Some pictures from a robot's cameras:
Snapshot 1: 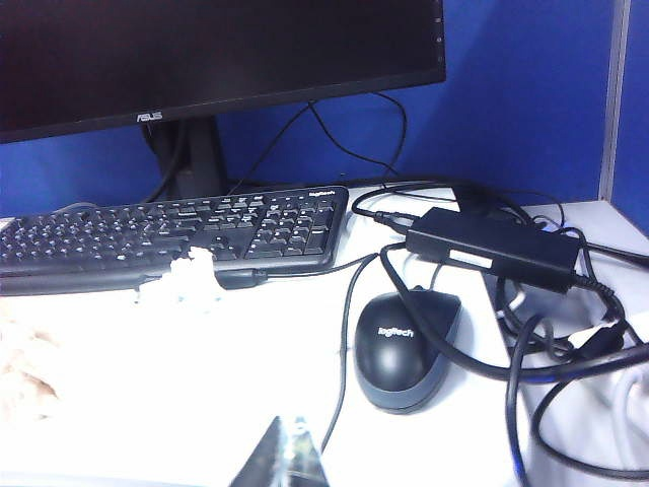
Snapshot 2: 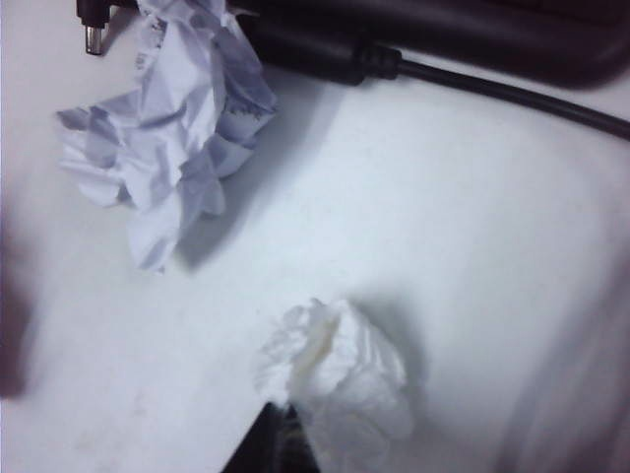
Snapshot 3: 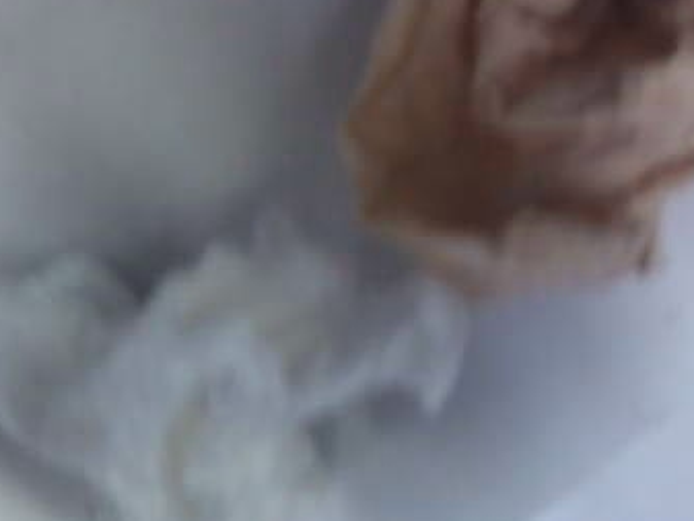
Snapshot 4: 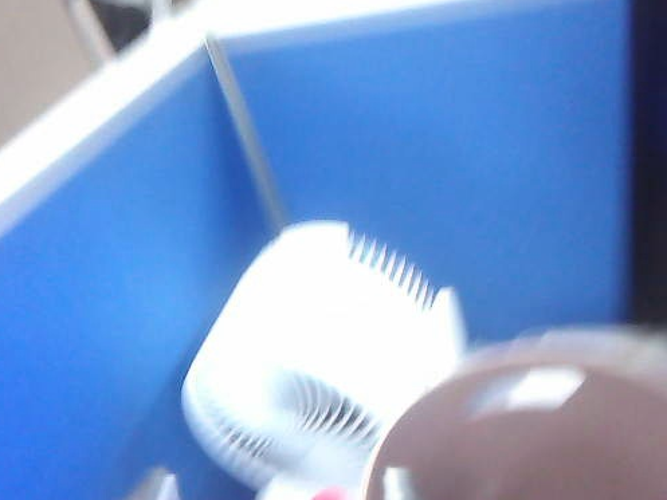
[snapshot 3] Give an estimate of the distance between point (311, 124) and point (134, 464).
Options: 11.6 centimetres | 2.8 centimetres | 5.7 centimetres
5.7 centimetres
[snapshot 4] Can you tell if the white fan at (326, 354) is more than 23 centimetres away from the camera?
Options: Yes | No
Yes
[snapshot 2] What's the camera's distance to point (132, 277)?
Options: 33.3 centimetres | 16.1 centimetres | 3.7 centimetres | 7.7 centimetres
16.1 centimetres
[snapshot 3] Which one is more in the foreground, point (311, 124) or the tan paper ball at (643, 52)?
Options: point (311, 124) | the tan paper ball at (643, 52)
the tan paper ball at (643, 52)
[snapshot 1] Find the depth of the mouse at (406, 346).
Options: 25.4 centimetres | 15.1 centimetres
25.4 centimetres
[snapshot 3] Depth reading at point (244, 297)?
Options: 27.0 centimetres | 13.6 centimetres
13.6 centimetres
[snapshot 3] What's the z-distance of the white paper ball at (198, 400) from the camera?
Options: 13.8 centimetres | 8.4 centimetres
13.8 centimetres
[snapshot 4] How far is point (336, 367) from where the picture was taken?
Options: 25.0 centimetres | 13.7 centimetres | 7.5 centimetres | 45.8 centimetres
45.8 centimetres
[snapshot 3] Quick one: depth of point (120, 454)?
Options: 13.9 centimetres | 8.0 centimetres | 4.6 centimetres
13.9 centimetres
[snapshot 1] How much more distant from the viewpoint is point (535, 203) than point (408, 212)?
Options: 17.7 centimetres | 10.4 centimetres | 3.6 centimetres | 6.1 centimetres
10.4 centimetres
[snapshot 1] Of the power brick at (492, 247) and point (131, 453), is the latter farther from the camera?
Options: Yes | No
No
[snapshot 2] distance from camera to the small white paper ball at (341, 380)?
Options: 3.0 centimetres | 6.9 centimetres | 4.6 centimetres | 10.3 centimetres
10.3 centimetres
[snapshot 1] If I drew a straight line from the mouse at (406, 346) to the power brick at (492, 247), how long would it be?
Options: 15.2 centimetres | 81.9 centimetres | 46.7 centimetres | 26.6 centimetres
15.2 centimetres
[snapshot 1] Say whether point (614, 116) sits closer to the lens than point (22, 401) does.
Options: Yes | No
No
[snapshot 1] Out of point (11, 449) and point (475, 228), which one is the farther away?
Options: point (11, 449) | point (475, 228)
point (475, 228)
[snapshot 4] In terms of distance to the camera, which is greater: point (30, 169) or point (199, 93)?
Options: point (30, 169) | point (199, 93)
point (199, 93)
